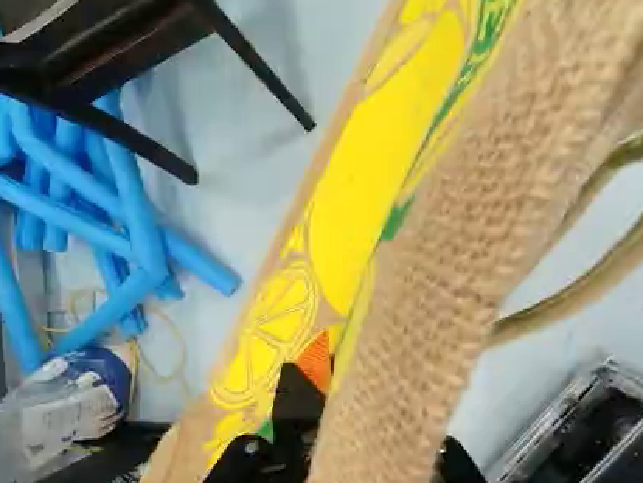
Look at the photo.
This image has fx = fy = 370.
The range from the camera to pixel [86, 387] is 927 mm.
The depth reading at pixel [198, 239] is 1035 mm.
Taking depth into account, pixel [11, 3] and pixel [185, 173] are 483 mm apart.
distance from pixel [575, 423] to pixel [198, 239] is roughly 959 mm
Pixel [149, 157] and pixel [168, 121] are 238 mm apart.
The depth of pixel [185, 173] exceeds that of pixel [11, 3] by 453 mm.
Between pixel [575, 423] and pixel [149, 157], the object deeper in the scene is pixel [149, 157].
